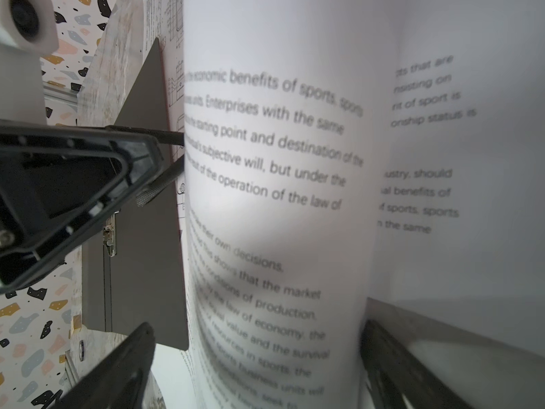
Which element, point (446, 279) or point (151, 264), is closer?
point (446, 279)

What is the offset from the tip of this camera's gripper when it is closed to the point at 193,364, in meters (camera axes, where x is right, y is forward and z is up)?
(-0.059, 0.092, -0.075)

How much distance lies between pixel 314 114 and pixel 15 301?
90.3 centimetres

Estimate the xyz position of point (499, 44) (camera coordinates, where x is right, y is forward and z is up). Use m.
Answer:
(0.070, 0.075, 0.046)

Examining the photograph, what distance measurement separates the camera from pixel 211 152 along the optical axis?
7.2 centimetres

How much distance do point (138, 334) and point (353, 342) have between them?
80 mm

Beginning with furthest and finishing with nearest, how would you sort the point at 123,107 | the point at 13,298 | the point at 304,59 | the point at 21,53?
1. the point at 13,298
2. the point at 123,107
3. the point at 21,53
4. the point at 304,59

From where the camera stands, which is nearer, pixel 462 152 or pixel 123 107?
pixel 462 152

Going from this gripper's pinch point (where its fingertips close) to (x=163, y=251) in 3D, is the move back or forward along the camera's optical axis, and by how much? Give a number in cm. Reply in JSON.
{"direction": "forward", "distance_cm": 13.1}

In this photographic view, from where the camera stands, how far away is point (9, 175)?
8.2 centimetres

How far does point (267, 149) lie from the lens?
66 millimetres

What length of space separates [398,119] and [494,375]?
83mm

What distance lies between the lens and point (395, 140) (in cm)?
9.1

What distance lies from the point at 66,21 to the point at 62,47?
89mm

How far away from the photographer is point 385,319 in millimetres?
94

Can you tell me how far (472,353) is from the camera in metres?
0.078

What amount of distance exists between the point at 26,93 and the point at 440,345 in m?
0.224

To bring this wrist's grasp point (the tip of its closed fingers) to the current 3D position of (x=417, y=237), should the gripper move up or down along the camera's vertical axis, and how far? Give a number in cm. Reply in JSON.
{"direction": "up", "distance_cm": 3.8}

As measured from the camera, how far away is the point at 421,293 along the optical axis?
0.284 feet

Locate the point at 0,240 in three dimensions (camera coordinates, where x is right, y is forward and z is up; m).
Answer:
(-0.103, 0.080, -0.013)

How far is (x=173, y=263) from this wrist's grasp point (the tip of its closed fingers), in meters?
0.146

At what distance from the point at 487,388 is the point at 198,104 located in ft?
0.405

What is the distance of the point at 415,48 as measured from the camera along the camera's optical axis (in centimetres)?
8.8

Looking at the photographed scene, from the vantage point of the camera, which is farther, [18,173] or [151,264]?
[151,264]

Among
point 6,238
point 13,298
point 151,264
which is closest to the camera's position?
point 6,238

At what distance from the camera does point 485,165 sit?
76mm

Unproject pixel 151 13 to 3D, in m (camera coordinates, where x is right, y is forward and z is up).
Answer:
(-0.153, 0.276, 0.226)
